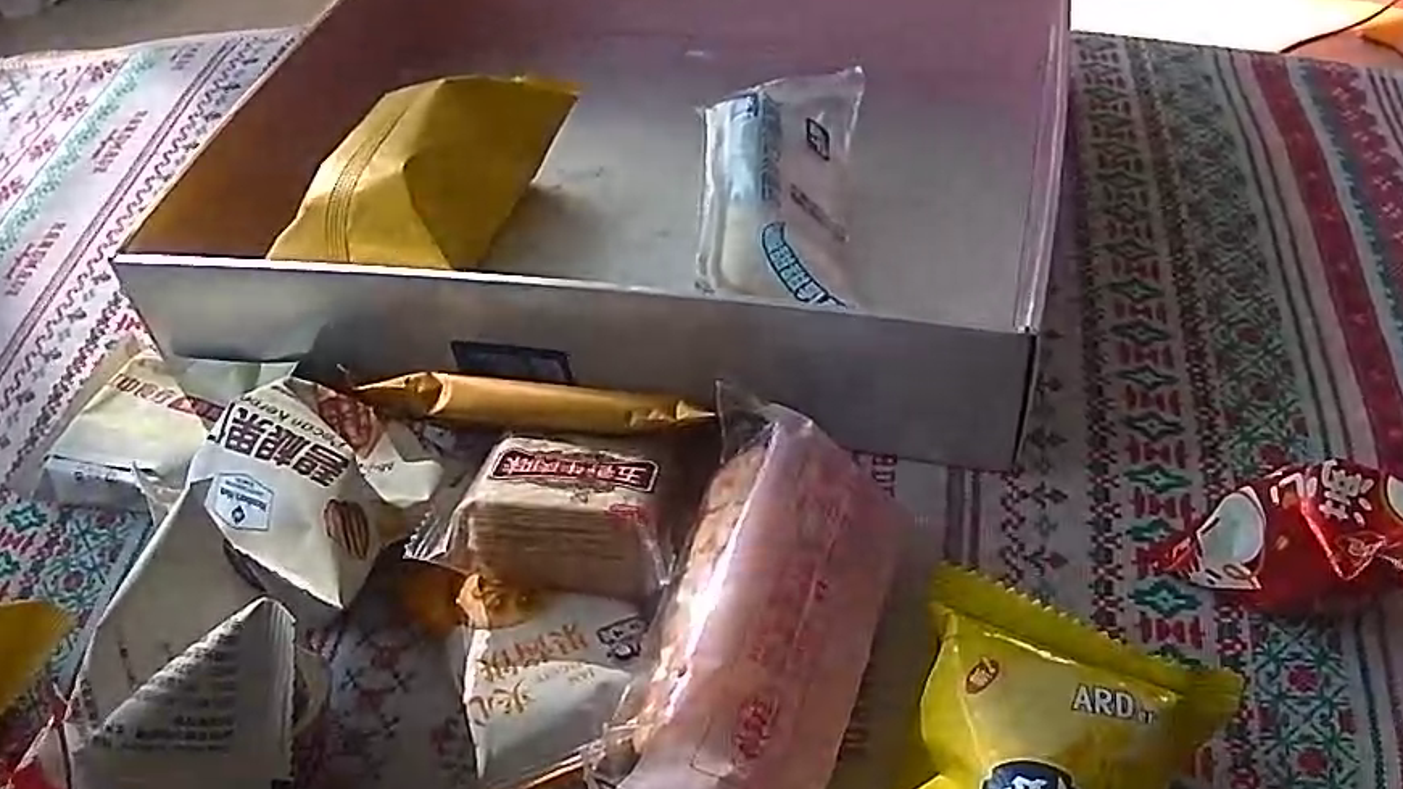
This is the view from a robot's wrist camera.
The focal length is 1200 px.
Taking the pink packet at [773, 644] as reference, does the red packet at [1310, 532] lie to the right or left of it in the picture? right
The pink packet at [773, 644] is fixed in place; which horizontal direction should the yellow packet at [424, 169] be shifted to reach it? right
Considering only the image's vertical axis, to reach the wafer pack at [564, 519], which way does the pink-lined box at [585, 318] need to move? down
